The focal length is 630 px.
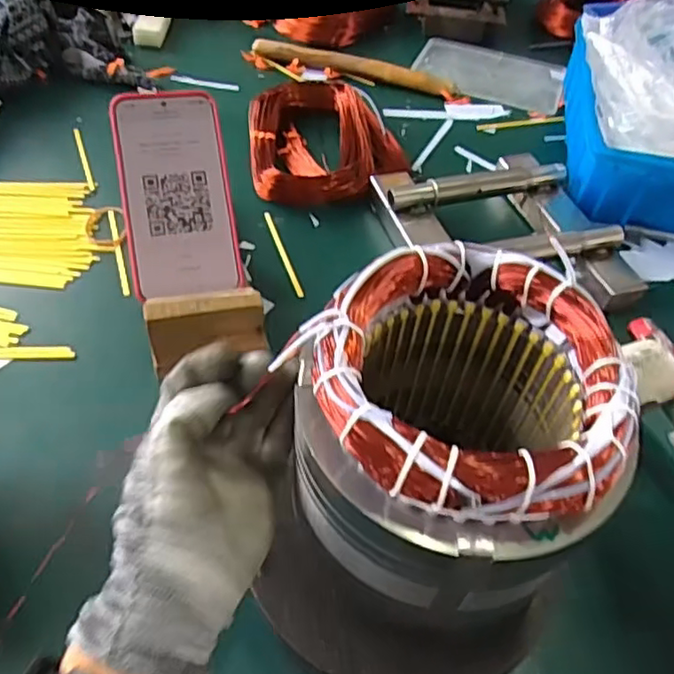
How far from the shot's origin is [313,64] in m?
0.760

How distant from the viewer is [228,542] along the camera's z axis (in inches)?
10.96

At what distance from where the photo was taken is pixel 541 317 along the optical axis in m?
0.318

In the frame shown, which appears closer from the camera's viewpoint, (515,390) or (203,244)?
(515,390)

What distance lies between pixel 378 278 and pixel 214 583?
0.152 metres

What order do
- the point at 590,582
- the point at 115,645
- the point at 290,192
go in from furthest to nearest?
the point at 290,192 > the point at 590,582 > the point at 115,645

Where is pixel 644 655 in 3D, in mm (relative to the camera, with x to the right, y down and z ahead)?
(182, 189, 375)

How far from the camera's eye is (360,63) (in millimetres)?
750

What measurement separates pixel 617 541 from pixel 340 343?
267 mm

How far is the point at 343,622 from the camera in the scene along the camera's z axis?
352mm

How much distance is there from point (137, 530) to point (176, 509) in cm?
1.7

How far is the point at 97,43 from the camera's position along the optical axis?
72.1 cm

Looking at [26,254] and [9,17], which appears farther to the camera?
[9,17]

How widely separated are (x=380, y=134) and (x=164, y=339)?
34.7cm

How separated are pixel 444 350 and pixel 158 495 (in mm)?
174

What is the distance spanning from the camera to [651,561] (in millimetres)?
408

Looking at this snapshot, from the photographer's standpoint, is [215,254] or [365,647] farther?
[215,254]

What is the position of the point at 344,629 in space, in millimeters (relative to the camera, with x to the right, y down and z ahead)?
(4, 162, 350)

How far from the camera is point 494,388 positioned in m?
0.364

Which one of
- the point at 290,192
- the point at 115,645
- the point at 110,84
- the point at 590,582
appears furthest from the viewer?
the point at 110,84

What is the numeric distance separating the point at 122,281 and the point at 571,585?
0.398 meters

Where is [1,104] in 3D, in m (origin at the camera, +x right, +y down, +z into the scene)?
(-0.357, -0.248, 0.672)

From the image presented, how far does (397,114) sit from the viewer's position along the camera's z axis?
71.0cm
